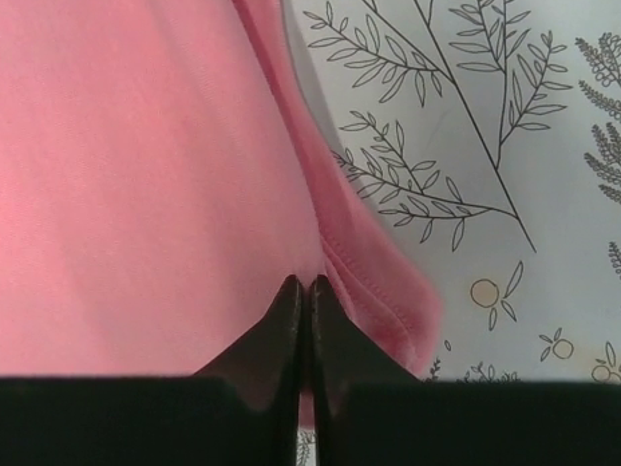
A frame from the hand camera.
Next, the distance between pixel (3, 101) and the pink cloth at (72, 133). In inches, please.
Answer: about 0.9 inches
Please determine whether the pink cloth at (72, 133) is closer to the camera than pixel (213, 370).
Answer: nope
How much is the distance from pixel (546, 50) to pixel (578, 336)? In inches, please.
Answer: about 3.2 inches
